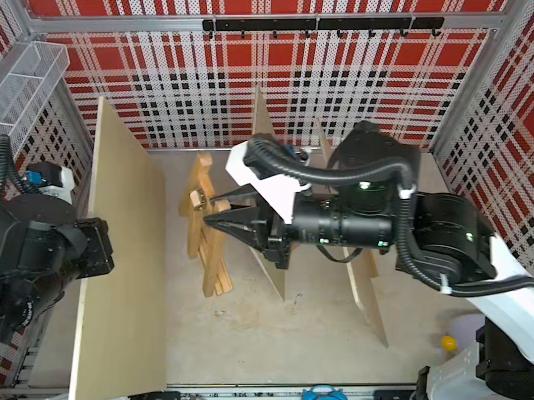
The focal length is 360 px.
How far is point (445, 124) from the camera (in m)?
1.172
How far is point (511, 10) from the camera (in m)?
0.874
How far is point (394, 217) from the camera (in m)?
0.344
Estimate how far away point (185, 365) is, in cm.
81.2
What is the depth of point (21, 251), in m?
0.319
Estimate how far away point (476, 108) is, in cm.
106.4
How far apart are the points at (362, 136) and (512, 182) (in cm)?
81.4
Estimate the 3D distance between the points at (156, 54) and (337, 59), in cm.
50.7
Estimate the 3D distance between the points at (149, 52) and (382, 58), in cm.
64.8
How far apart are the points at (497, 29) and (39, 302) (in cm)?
112.8
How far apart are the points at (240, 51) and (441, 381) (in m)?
0.874
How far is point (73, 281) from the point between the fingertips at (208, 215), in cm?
17.6
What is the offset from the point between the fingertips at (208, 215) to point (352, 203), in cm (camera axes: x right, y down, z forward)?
14.3, -1.9, -10.6
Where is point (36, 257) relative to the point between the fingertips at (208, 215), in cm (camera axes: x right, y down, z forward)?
-14.2, 2.8, -11.2
